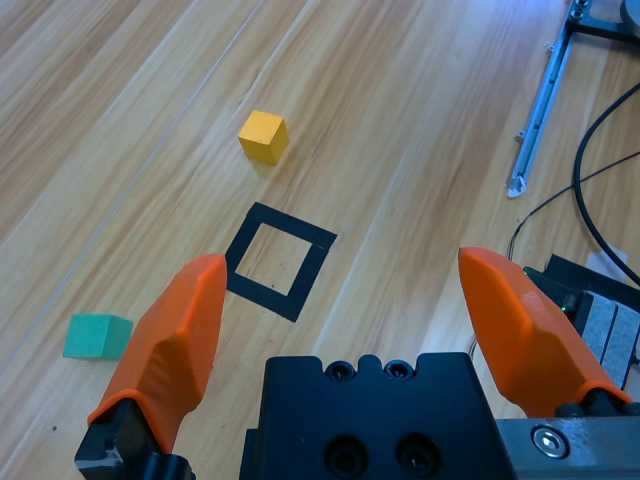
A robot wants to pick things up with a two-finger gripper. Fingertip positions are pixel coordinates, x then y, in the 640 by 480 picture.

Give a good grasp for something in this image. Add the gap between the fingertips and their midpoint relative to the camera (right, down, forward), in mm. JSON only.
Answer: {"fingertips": [[255, 175], [274, 112]], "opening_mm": 89, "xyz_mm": [-63, -117, 459]}

